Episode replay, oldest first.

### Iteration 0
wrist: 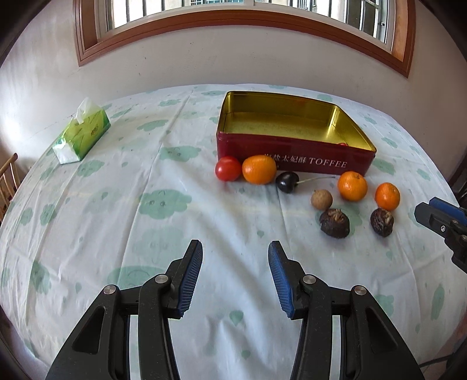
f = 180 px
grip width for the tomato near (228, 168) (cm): 3.1

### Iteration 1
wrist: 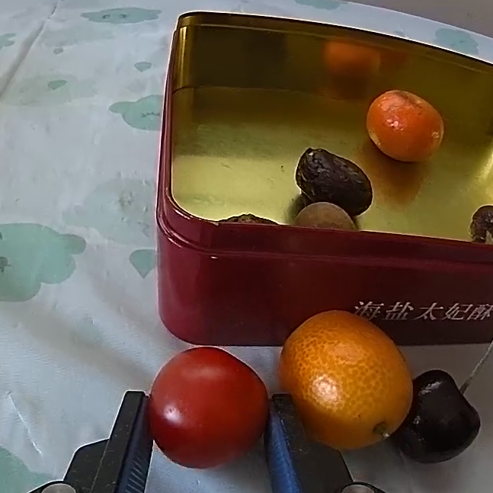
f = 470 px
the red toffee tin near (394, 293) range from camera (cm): 13.3
